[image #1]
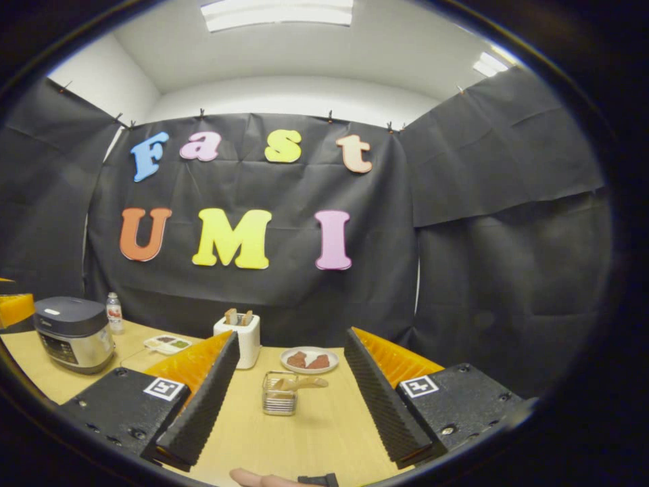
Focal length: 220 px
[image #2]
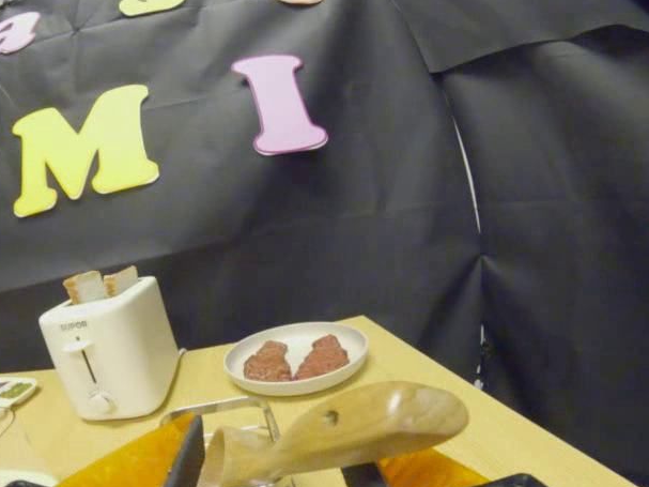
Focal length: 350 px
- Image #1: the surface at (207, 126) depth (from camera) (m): 1.023
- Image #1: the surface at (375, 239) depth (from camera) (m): 1.069
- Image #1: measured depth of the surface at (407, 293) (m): 1.022
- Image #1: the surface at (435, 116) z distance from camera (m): 0.851
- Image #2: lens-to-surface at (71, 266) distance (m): 0.594
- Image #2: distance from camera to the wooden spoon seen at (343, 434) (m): 0.091
